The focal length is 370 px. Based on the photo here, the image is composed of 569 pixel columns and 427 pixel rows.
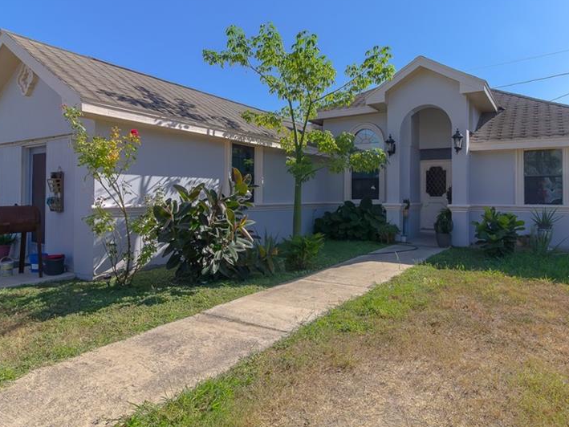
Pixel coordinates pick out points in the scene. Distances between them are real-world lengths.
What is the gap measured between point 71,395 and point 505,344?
390 centimetres

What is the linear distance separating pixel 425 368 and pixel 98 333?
11.1 ft

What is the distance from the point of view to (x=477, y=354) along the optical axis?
3.44 metres

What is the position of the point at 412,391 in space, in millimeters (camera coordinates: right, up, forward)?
(1015, -1395, 2856)

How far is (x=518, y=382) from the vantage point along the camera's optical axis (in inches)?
114

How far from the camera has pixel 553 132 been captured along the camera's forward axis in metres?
8.81

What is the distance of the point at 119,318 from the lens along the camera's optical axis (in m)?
4.60

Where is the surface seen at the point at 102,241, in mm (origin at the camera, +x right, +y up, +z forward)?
(-3091, -485, 6612)

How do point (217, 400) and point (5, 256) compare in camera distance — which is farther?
point (5, 256)

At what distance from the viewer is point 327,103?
8326 millimetres

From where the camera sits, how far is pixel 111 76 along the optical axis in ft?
26.8

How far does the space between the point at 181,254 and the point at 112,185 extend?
4.72 feet

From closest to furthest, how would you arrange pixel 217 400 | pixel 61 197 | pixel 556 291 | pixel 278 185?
pixel 217 400
pixel 556 291
pixel 61 197
pixel 278 185

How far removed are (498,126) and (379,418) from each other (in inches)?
400

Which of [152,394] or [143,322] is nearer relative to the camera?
[152,394]

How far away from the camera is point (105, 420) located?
2600mm

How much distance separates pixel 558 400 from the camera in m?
2.62

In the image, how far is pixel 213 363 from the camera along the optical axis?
341 cm

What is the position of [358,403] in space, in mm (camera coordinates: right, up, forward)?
(554, -1403, 2723)

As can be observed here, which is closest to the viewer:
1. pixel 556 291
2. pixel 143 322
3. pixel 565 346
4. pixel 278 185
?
pixel 565 346

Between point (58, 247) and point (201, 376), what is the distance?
18.5 feet

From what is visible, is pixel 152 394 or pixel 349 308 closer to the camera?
pixel 152 394

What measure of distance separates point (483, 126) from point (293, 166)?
6329 mm
